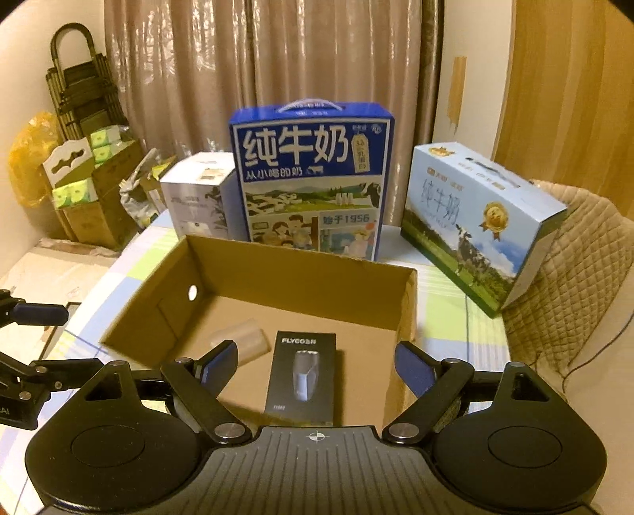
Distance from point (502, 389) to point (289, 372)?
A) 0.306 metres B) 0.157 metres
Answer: A
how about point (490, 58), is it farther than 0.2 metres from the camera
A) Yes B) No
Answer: A
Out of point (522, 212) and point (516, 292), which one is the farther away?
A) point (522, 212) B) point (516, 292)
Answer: B
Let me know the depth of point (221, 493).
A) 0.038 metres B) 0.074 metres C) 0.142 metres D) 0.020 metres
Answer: A
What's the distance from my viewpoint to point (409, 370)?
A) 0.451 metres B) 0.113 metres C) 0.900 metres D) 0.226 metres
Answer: B
